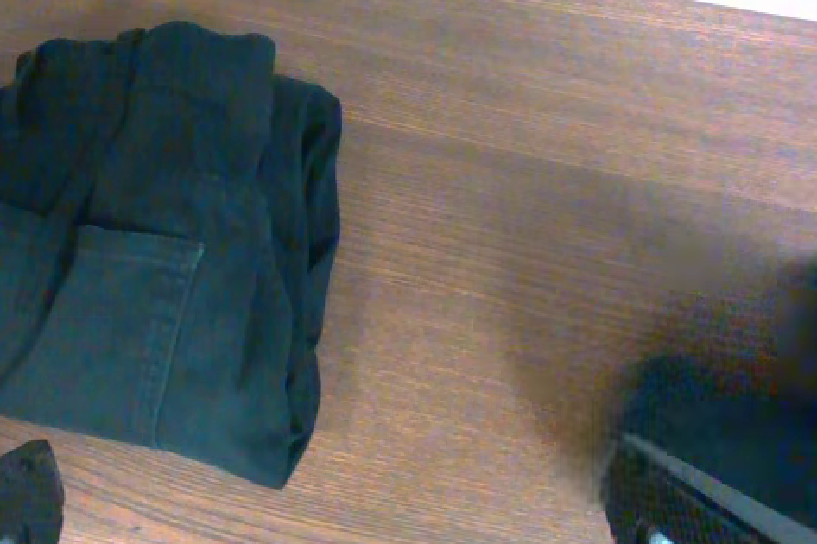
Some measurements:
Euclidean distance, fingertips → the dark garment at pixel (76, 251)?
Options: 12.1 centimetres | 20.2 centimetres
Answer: 20.2 centimetres
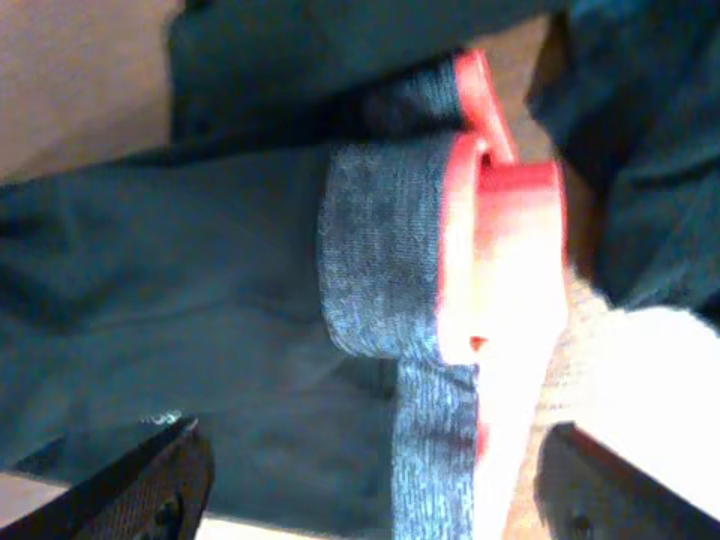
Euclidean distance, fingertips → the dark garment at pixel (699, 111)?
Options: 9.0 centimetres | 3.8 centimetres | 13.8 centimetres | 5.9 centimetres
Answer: 13.8 centimetres
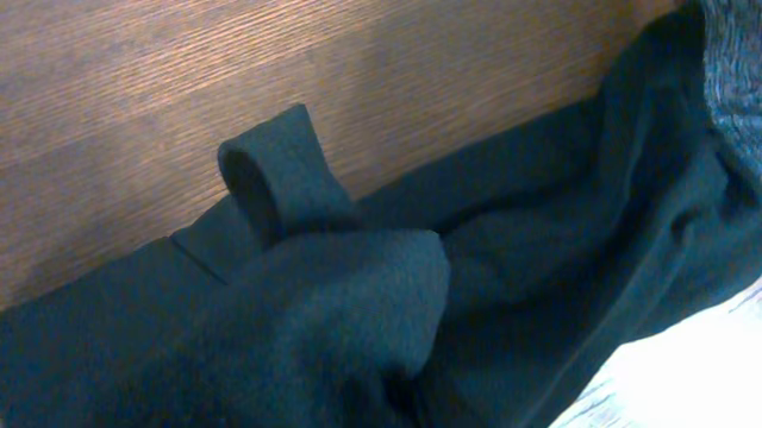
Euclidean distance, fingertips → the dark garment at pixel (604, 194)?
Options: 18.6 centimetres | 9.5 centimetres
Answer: 18.6 centimetres
